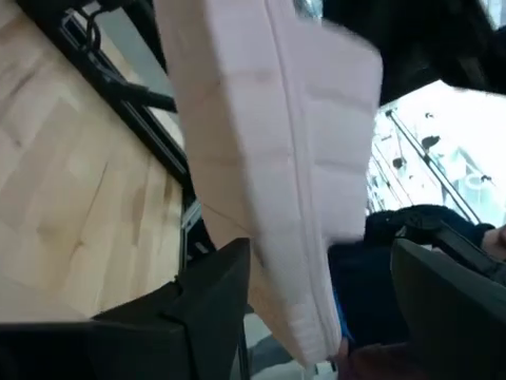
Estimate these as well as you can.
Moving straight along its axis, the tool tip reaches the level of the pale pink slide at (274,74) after 0.023 metres.
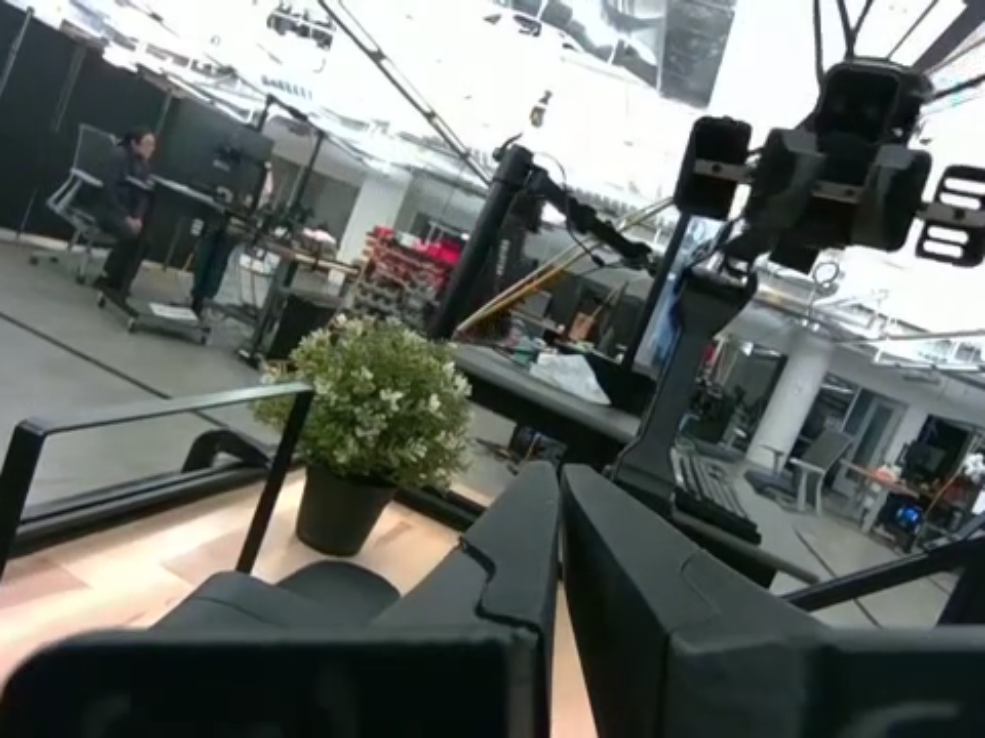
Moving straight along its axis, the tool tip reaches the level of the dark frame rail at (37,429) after 0.111 metres.
